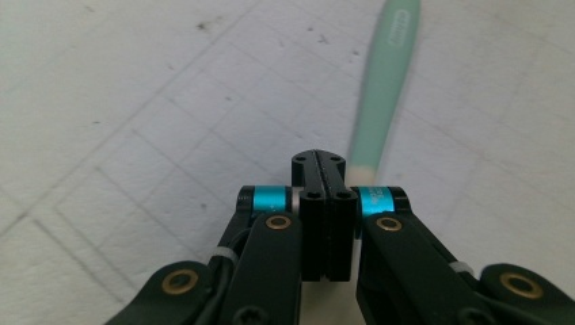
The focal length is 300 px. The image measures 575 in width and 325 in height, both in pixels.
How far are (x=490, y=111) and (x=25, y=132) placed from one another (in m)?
0.196

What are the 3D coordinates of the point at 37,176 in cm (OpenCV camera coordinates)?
(-9.5, 0.5, 11.1)

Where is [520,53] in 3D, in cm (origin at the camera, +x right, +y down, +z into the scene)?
(11.3, -5.3, 14.2)

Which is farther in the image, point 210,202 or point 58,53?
point 58,53

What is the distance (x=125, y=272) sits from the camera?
10.0cm

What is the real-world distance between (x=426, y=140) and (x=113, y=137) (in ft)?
0.422

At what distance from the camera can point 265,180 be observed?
0.114 meters

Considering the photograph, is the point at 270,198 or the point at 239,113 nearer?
the point at 270,198

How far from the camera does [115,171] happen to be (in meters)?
0.113

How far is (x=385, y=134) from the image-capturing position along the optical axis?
0.403 feet

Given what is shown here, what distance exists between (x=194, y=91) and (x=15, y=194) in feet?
0.251

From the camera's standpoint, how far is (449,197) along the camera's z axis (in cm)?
11.4

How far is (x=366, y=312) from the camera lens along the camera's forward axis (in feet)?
0.234

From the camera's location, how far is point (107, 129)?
4.71 inches

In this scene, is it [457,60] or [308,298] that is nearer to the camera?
[308,298]

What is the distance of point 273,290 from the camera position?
2.00 inches

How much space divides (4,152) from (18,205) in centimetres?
2.4

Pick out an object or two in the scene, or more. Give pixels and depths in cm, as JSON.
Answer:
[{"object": "blurred handle", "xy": [383, 88], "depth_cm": 13.1}]
